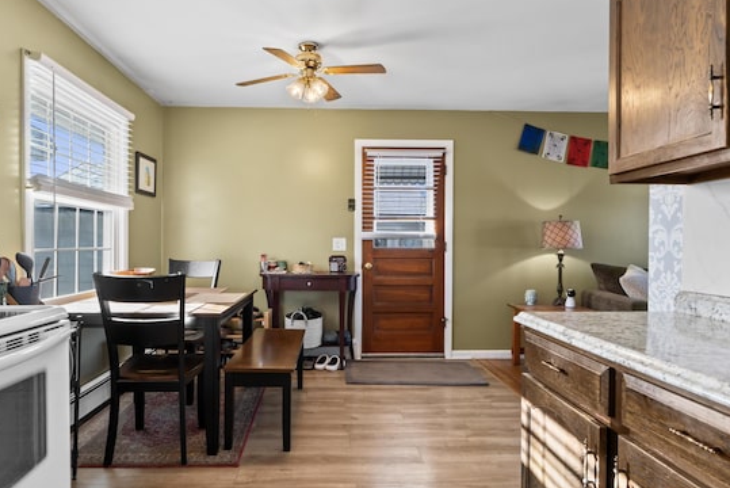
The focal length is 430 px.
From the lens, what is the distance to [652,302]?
1827 millimetres

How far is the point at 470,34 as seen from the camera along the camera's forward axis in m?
2.85

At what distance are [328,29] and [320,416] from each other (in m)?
2.48

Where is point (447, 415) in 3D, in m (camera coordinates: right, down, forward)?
(0.54, 1.14, 2.87)

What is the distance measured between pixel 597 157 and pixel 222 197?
379 cm

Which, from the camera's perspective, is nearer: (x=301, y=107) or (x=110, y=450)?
(x=110, y=450)

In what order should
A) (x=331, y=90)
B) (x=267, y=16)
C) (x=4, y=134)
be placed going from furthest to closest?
(x=331, y=90), (x=267, y=16), (x=4, y=134)

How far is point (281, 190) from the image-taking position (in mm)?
4243

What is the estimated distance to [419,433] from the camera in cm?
259

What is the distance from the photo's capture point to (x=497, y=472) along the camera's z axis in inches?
86.0

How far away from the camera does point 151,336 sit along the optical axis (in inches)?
81.5

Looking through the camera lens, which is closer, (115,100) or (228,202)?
(115,100)

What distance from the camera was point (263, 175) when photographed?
4229mm

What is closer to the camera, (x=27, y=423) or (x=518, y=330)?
(x=27, y=423)

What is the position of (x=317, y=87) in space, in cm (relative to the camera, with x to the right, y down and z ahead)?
(-33, -106, 290)

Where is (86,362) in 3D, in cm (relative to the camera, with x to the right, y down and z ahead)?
(-186, 79, 274)

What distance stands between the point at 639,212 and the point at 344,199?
301cm

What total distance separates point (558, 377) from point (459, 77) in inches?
112

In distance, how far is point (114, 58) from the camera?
10.1 ft

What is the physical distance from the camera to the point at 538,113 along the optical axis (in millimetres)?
4459

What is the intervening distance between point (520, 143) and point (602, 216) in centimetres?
112

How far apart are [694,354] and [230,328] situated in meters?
3.52

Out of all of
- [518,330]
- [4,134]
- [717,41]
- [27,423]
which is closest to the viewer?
[27,423]
